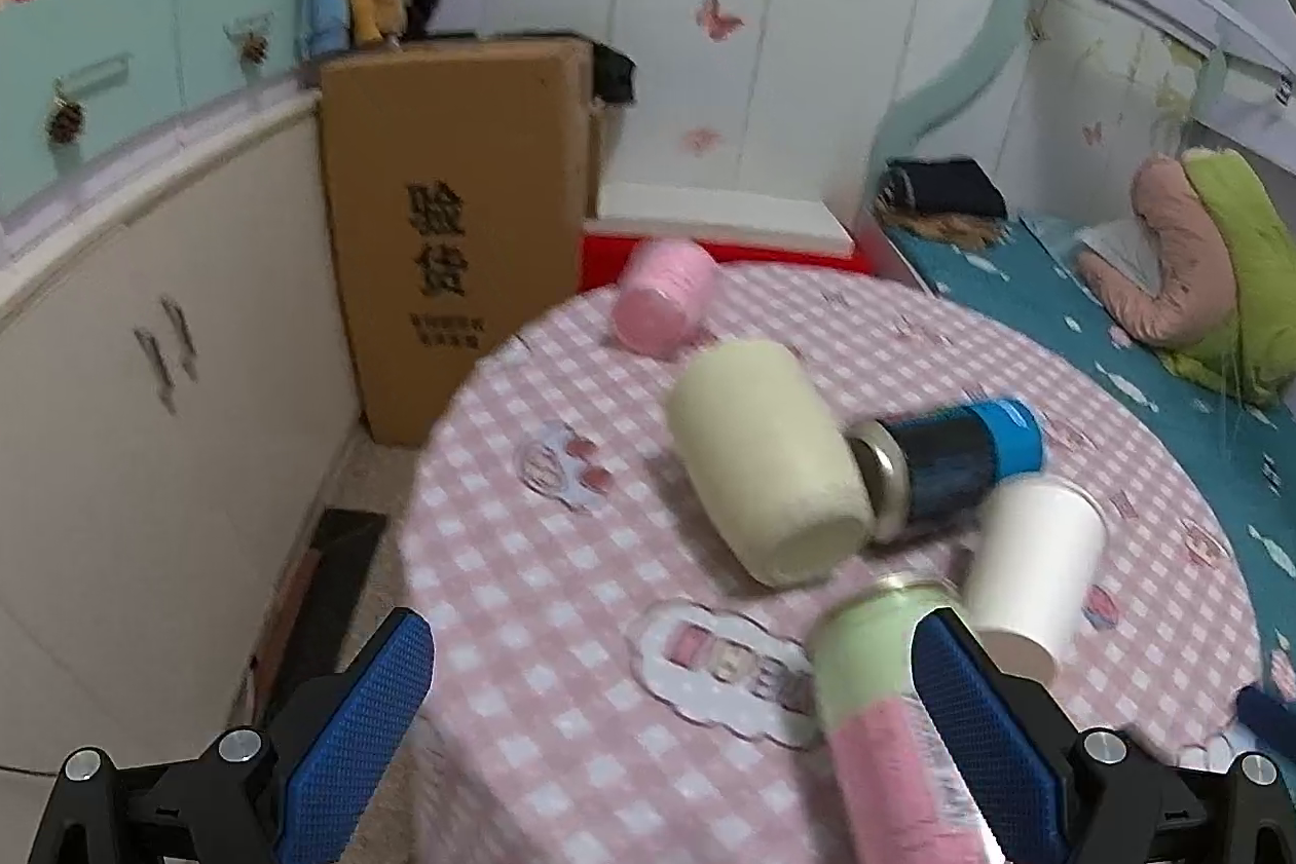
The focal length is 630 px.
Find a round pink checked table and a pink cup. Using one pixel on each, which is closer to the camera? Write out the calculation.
Round pink checked table: pixel (548, 599), depth ~ 26.6 cm
Pink cup: pixel (660, 298), depth ~ 39.1 cm
Comparison: 26.6 < 39.1
Closer: round pink checked table
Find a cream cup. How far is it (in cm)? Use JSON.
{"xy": [766, 465], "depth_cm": 25.7}
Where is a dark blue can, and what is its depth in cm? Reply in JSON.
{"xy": [955, 465], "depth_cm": 27.9}
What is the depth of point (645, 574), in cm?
28.3
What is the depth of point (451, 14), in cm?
122.6
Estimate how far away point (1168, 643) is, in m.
0.264
